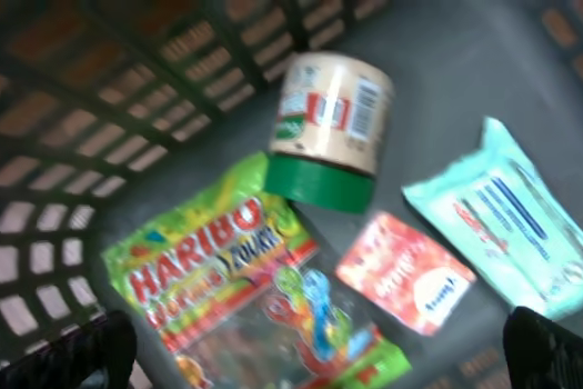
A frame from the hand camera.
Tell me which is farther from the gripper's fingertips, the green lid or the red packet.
the red packet
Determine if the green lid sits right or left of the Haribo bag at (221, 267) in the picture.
right
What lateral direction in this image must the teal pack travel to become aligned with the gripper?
left
